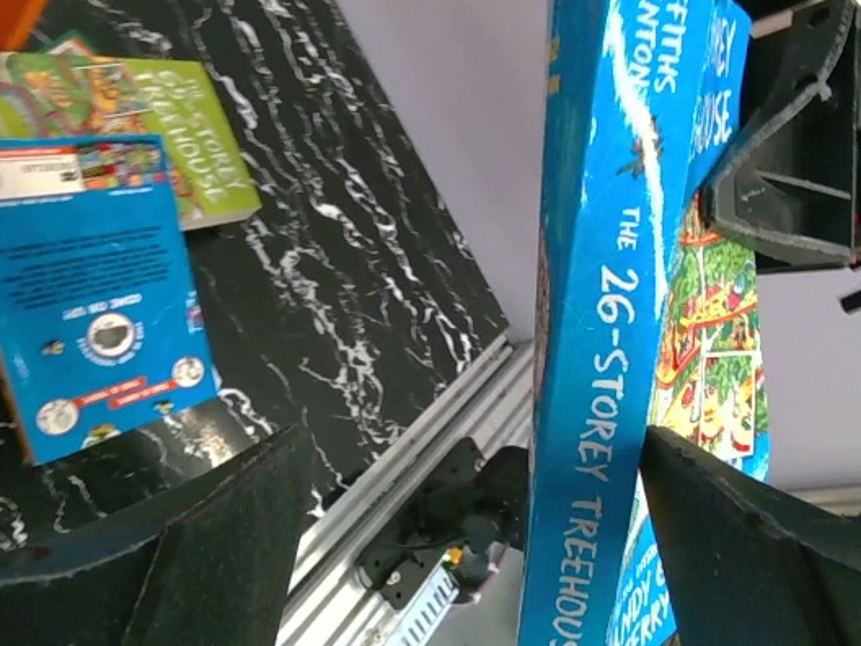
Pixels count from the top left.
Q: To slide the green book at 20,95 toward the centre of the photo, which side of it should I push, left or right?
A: left
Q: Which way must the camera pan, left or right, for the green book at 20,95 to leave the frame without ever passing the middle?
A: right
